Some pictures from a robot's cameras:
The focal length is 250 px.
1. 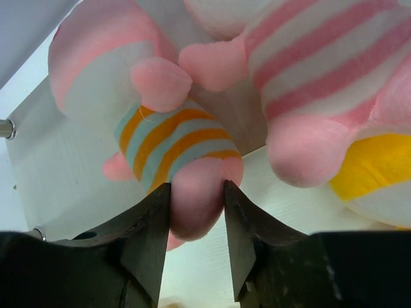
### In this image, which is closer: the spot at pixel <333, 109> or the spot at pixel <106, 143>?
the spot at pixel <333, 109>

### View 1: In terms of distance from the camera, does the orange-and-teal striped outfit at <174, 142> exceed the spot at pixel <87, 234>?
yes

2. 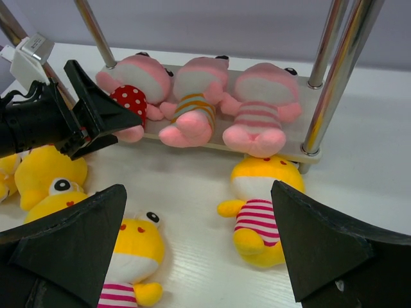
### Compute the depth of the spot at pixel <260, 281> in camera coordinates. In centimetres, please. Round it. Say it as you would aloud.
thirty-seven centimetres

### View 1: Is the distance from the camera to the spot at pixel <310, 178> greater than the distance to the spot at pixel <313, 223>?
no

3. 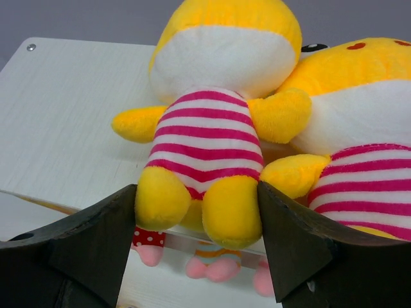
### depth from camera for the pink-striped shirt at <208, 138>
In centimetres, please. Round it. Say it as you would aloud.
fifteen centimetres

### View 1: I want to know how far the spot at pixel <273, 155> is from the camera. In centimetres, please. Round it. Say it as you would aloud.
thirteen centimetres

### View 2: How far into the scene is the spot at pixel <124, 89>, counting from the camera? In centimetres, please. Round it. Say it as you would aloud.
forty-four centimetres

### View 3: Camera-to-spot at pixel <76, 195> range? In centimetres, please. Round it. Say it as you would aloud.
twenty-two centimetres

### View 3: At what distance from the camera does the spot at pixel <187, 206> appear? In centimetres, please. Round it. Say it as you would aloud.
fourteen centimetres

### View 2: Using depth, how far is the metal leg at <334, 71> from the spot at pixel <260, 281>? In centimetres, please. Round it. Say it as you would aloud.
thirty centimetres

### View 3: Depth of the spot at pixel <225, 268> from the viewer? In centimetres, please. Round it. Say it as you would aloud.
thirty-seven centimetres

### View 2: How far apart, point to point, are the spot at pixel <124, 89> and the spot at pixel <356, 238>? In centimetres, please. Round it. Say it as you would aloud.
forty-four centimetres

